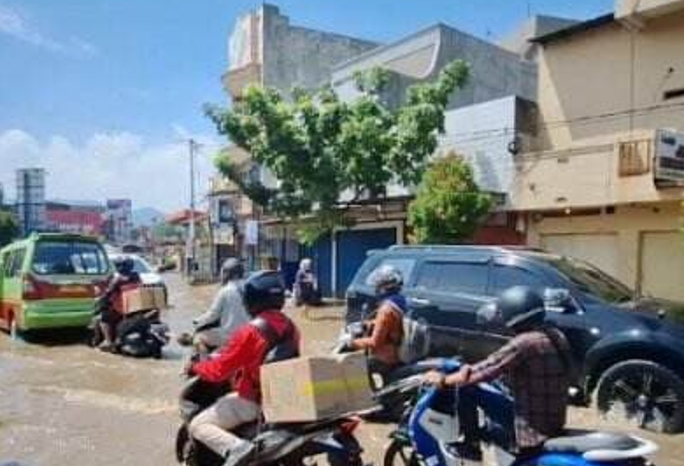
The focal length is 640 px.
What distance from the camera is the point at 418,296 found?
8.10m

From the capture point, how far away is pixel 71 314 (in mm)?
11394

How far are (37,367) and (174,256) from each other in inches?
1826

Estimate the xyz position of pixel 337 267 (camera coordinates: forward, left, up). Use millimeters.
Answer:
(23029, 184, -1253)

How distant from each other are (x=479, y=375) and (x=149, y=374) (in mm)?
6600

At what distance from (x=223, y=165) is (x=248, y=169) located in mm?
10670

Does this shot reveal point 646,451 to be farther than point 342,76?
No

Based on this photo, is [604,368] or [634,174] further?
[634,174]

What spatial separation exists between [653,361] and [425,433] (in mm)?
3043

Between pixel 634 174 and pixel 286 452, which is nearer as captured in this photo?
pixel 286 452

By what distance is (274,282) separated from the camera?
398 centimetres

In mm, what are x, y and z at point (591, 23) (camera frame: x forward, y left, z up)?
(16950, -6267, 5255)

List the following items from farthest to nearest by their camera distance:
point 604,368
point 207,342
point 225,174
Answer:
point 225,174
point 604,368
point 207,342

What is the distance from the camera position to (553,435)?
3.79 metres

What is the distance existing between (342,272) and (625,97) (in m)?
10.6

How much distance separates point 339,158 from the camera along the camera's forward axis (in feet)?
56.9

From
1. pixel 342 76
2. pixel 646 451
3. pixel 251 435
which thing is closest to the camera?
pixel 646 451

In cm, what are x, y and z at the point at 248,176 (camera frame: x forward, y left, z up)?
(2622, 390, 234)

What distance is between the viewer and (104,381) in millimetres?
8755

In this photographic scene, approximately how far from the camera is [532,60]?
2906 centimetres

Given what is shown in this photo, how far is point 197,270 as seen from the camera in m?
39.0

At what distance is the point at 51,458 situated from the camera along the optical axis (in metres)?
5.37

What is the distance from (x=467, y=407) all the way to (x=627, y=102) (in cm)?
1432
